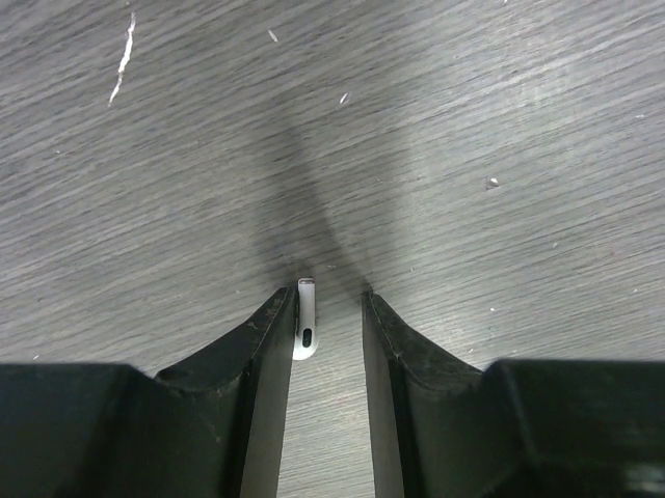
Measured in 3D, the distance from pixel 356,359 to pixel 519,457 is 14 centimeters.
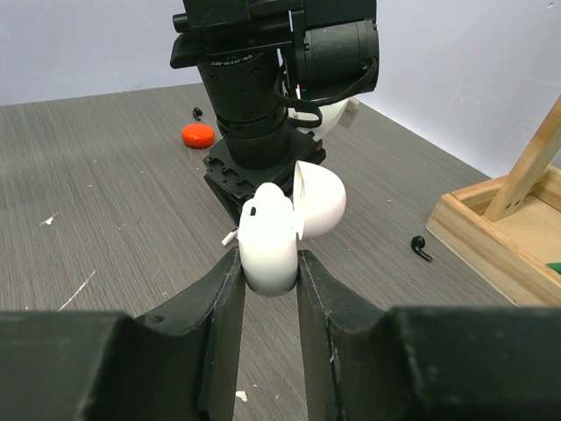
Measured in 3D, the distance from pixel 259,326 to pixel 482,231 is 26 centimeters.
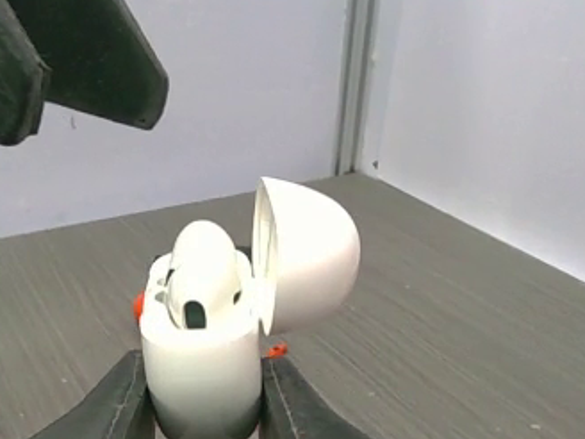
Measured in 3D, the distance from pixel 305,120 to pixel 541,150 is 31 centimeters.
